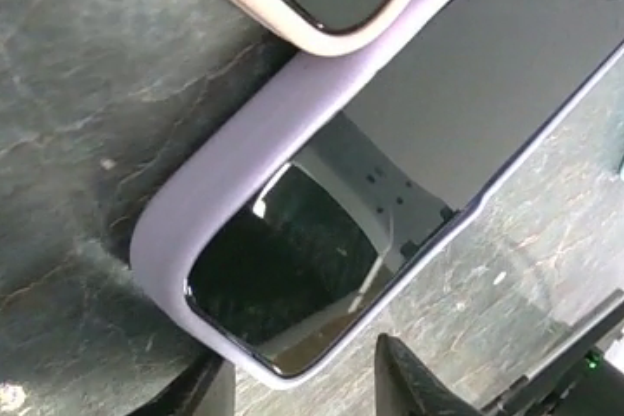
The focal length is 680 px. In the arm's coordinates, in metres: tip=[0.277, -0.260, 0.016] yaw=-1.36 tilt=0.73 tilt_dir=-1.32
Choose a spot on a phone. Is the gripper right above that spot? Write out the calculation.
Phone: at (333, 186)
Where the gripper would land: (304, 351)
Error right in the picture: about 0.004 m
Error up in the picture: about 0.048 m
Picture right, in the arm's axes = (cos(yaw), sin(yaw)) = (cos(-1.36), sin(-1.36)) = (0.209, -0.978)
Picture up, in the arm's axes = (-sin(yaw), cos(yaw)) = (0.978, 0.209)
Move = error right * picture right + error up * picture up = 0.004 * (0.209, -0.978) + 0.048 * (0.978, 0.209) = (0.048, 0.006) m
New position = tip + move = (0.277, -0.260) + (0.048, 0.006) = (0.325, -0.254) m
Distance to move = sqrt(0.048^2 + 0.006^2) = 0.048 m
Lined up (within 0.02 m)? 0.048 >= 0.02, so no
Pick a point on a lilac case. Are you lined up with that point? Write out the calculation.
Lilac case: at (311, 89)
Where the gripper would land: (304, 351)
Error right in the picture: about 0.001 m
Error up in the picture: about 0.067 m
Picture right, in the arm's axes = (cos(yaw), sin(yaw)) = (cos(-1.36), sin(-1.36)) = (0.209, -0.978)
Picture up, in the arm's axes = (-sin(yaw), cos(yaw)) = (0.978, 0.209)
Move = error right * picture right + error up * picture up = 0.001 * (0.209, -0.978) + 0.067 * (0.978, 0.209) = (0.066, 0.013) m
New position = tip + move = (0.277, -0.260) + (0.066, 0.013) = (0.343, -0.247) m
Distance to move = sqrt(0.066^2 + 0.013^2) = 0.067 m
Lined up (within 0.02 m)? 0.067 >= 0.02, so no
